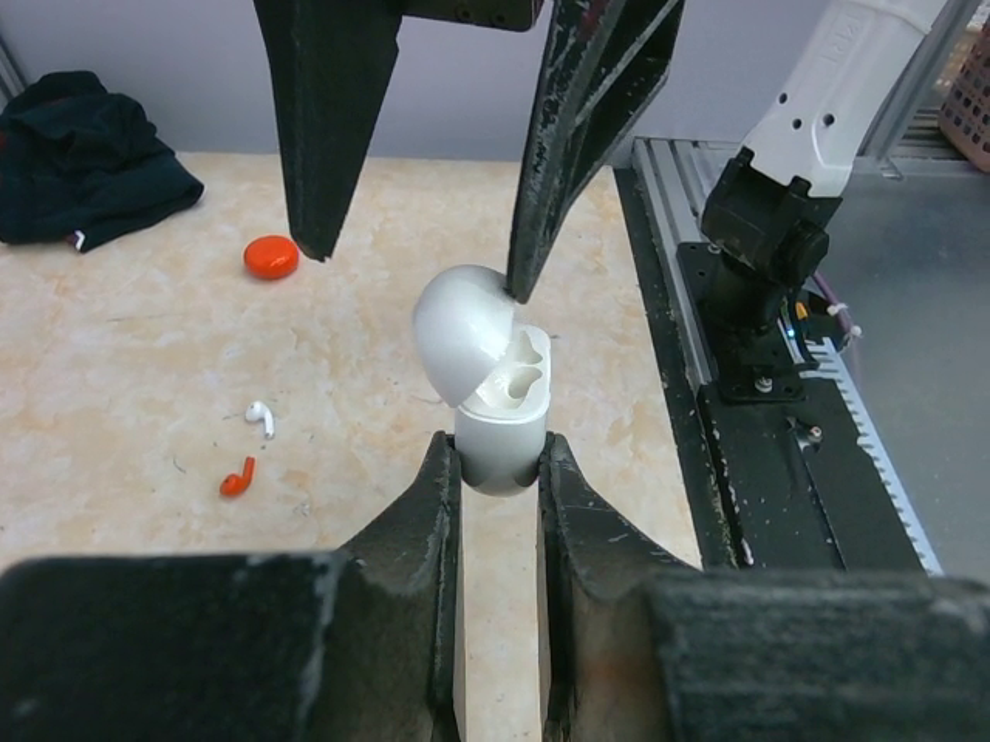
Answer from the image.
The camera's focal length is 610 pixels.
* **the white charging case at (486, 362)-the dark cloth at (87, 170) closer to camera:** white charging case
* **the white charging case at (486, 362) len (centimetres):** 4.9
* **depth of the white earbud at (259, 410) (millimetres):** 447
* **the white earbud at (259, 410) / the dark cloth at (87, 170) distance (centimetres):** 35.4
